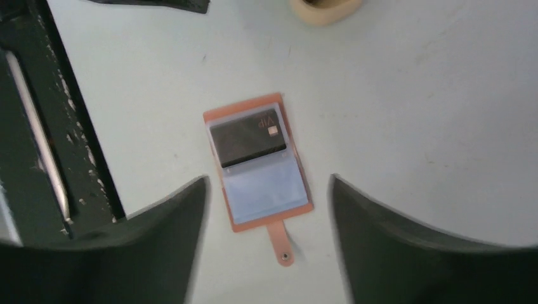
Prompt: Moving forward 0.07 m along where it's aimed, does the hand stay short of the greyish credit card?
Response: yes

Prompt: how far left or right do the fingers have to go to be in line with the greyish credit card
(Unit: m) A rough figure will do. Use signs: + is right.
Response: -0.03

